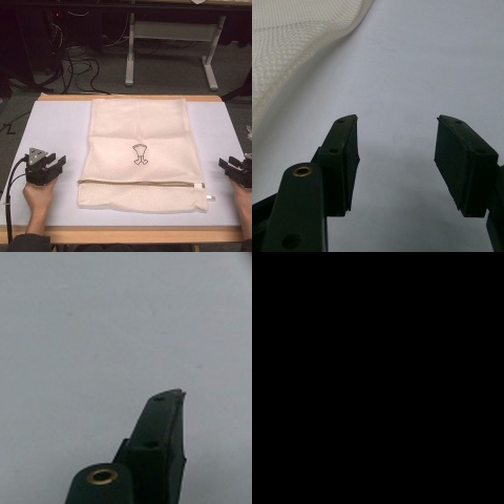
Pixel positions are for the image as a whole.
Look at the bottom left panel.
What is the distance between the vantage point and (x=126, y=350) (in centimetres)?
18.7

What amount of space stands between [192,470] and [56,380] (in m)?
0.077

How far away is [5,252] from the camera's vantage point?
26.0 centimetres

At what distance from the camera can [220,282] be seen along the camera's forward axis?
0.229 meters

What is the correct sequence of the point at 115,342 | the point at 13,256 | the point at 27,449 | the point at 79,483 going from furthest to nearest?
the point at 13,256 > the point at 115,342 > the point at 27,449 > the point at 79,483

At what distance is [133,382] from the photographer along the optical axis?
172 millimetres

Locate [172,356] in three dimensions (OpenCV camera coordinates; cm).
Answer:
(2.4, -1.1, 18.3)

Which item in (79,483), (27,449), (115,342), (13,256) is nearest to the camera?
(79,483)

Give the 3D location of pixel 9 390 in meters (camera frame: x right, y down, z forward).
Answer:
(-0.050, 0.006, 0.173)

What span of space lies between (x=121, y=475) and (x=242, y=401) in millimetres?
104

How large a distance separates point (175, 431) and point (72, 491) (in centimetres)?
2.9

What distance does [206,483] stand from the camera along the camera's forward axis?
132mm

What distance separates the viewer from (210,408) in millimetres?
157

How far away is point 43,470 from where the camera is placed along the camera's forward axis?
0.468ft

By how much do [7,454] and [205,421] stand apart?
0.080m

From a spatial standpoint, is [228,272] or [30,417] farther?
[228,272]

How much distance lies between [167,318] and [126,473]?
0.146m

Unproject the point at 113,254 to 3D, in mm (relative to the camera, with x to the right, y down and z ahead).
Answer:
(-7, -84, 256)

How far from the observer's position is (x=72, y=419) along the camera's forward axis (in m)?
0.159

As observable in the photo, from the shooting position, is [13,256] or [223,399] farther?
[13,256]

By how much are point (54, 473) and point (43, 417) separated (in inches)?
1.11

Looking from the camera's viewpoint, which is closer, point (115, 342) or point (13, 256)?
point (115, 342)

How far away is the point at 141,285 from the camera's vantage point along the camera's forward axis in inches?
9.01
